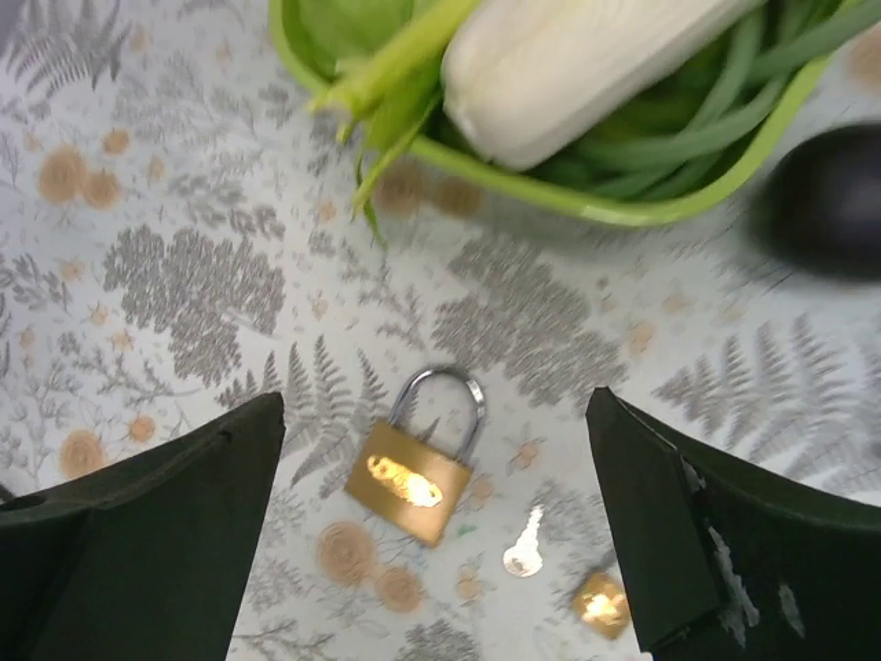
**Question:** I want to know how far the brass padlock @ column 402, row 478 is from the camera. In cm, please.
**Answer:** Approximately 32.2 cm.

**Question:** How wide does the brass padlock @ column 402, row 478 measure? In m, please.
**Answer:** About 0.064 m across.

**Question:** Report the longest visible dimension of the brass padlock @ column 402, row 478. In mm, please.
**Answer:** Looks like 99 mm.

